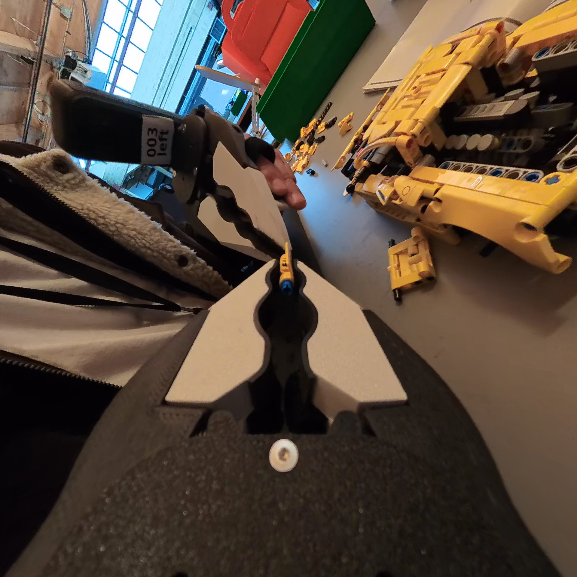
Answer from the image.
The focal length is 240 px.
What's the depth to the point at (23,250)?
0.258 m.

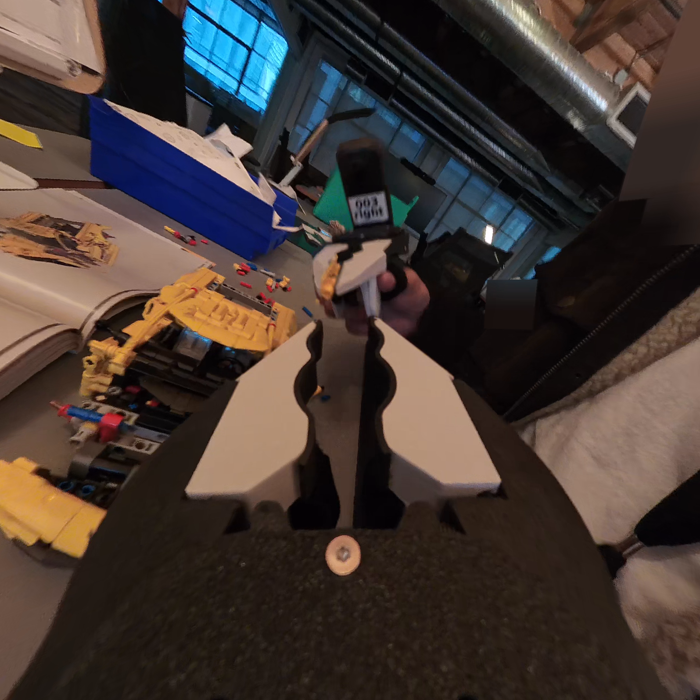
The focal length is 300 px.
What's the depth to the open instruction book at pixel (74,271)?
0.225 m.

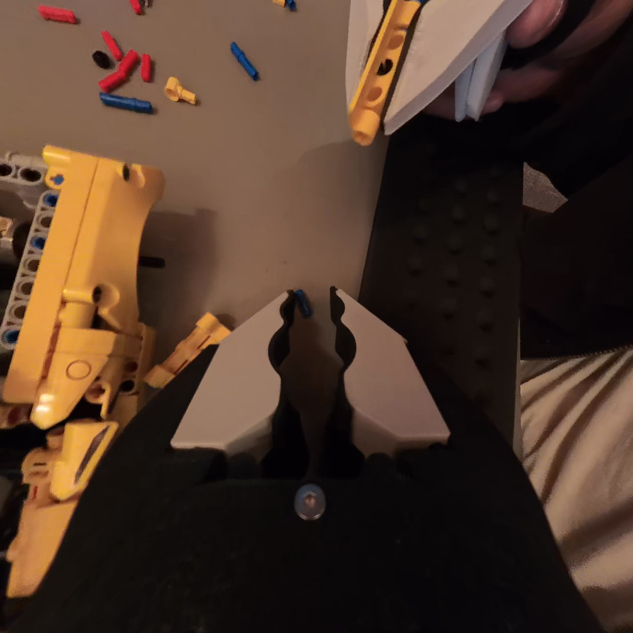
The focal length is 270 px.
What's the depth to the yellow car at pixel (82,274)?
0.088 m.

